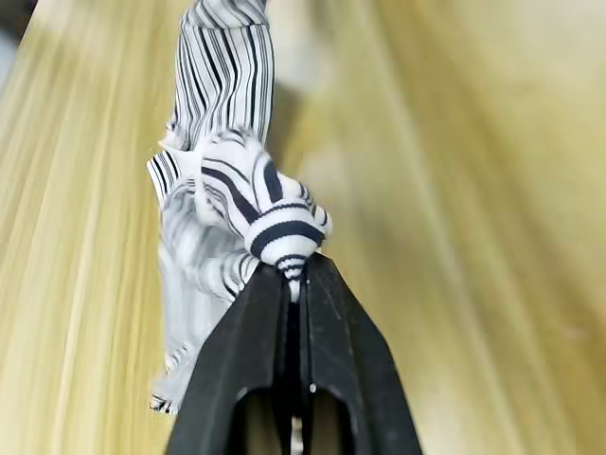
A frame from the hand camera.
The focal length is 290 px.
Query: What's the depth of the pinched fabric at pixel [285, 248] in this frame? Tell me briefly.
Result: 7.9 cm from the camera.
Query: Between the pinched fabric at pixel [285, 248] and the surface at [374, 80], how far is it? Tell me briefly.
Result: About 22.3 cm apart.
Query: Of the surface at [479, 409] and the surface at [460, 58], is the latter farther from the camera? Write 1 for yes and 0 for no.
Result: 1
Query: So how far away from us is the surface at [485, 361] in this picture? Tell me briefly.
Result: 15.2 cm or so.
